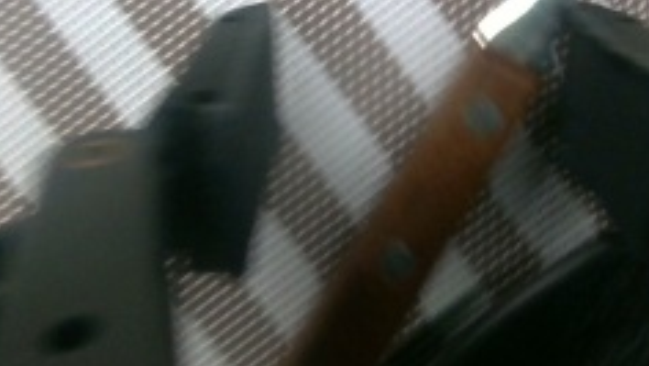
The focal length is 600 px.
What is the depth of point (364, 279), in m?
0.10
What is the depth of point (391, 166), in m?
0.11
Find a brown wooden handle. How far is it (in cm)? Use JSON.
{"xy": [367, 298], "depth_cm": 9.9}
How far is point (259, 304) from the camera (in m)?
0.11
